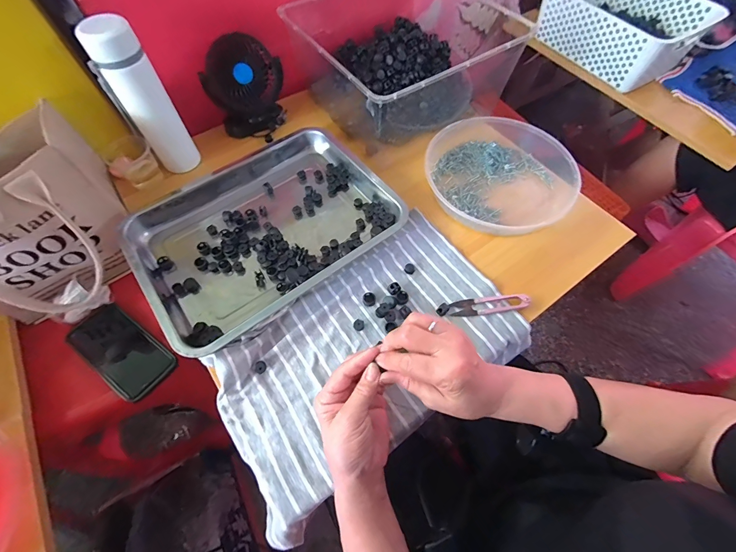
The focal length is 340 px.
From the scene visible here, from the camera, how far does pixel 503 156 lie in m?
0.56

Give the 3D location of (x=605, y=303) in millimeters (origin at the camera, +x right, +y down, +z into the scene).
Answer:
(699, 81, 1012)

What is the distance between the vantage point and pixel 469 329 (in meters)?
0.43

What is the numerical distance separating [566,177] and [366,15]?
472mm

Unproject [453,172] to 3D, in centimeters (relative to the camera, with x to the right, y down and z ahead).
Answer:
(13.8, -16.8, 55.8)

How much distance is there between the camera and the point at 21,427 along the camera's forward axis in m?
0.43

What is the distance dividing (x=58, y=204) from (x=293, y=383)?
1.241ft

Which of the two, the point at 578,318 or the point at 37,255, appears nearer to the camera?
the point at 37,255

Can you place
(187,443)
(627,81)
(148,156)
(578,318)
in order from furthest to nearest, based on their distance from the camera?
(578,318) → (187,443) → (627,81) → (148,156)

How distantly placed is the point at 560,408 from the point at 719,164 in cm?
68.2

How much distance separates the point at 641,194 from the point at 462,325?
3.610 feet

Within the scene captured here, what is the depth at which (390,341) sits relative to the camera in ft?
1.13

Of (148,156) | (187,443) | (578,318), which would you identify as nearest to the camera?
(148,156)

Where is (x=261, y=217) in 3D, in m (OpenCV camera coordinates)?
(-0.163, -0.090, 0.527)

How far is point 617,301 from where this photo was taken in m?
1.01

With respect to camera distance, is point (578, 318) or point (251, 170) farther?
point (578, 318)

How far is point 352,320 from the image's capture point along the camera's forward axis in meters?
0.44

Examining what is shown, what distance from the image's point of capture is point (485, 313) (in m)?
0.45

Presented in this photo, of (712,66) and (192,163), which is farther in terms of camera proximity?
(712,66)

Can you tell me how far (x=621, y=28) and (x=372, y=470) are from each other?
87.5 centimetres

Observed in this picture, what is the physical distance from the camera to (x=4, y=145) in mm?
453

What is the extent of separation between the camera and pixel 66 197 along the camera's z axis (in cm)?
44.2

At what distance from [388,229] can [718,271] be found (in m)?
1.24
